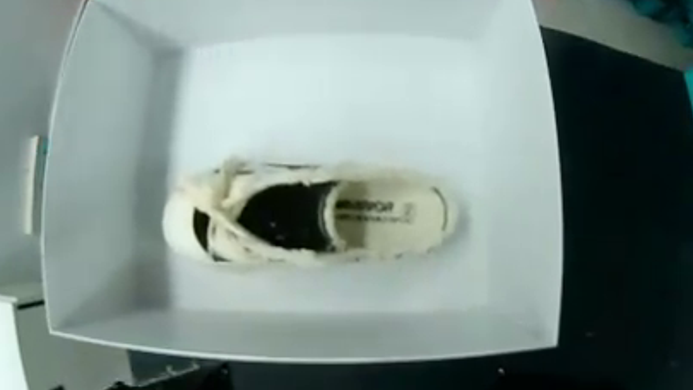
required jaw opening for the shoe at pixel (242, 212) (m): 0.071
